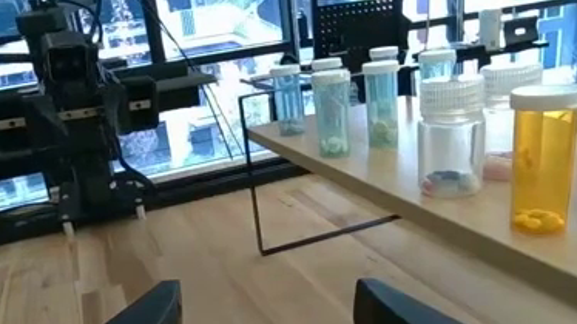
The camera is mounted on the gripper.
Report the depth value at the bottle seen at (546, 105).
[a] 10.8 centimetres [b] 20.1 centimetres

[b] 20.1 centimetres

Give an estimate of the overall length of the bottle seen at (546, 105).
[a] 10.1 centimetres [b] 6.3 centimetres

[b] 6.3 centimetres

